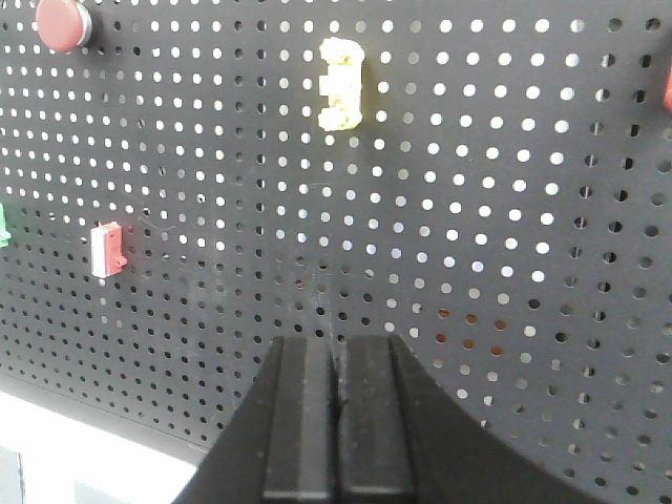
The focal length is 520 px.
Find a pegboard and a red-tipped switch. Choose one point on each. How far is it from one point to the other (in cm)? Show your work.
Pegboard: pixel (486, 225), depth ≈ 28.8 cm
Red-tipped switch: pixel (64, 20), depth ≈ 33.6 cm
Offset in the image plane ≈ 28.9 cm
Depth offset = 33.6 - 28.8 = 4.8 cm
Distance = √(offset in the image plane² + depth offset²) = √(28.9² + 4.8²) = 29.3 cm
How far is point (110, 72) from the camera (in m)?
0.367
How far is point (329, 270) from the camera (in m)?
0.331
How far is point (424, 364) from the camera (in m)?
0.318
